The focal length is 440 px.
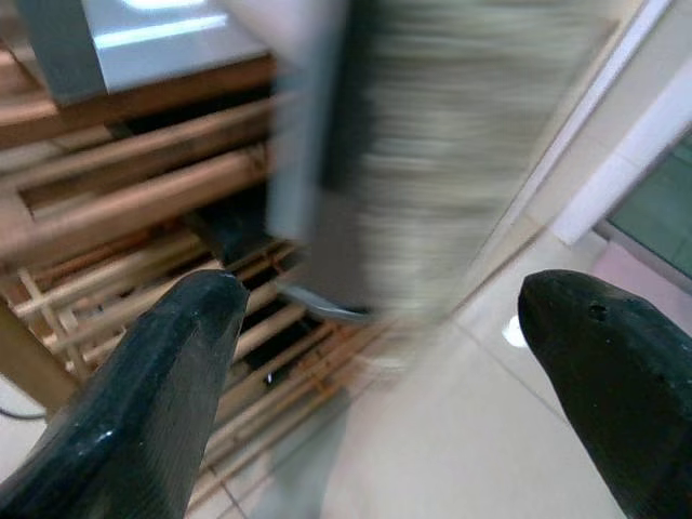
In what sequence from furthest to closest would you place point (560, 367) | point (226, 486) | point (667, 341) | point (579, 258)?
point (579, 258)
point (226, 486)
point (560, 367)
point (667, 341)

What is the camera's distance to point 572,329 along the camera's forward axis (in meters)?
0.080

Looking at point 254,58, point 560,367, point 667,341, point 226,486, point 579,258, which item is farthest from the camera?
point 579,258

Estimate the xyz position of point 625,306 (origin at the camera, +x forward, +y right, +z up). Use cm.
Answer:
(7.2, 4.7, -0.9)

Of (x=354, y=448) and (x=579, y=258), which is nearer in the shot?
(x=354, y=448)

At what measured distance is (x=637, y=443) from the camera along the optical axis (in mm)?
66

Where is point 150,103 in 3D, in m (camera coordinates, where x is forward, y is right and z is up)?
(0.222, -0.102, 0.076)

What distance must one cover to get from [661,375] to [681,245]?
1386 millimetres

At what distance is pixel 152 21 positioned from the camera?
18.7 centimetres

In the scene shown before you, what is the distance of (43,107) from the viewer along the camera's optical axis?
0.194 meters

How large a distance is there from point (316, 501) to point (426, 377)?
297mm

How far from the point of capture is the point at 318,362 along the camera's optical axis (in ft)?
2.190

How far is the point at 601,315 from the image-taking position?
2.88 inches

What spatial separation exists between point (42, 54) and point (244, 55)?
9.6 centimetres

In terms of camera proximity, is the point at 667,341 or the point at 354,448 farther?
the point at 354,448

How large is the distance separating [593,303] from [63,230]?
0.178 metres

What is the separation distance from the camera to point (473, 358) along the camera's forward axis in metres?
0.880

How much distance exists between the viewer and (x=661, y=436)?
0.062 m

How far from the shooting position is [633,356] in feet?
0.214

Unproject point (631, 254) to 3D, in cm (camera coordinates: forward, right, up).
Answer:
(112.3, 74.1, -0.9)

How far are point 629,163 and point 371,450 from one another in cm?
81.5

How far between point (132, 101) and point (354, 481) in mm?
699

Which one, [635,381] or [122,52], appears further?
[122,52]
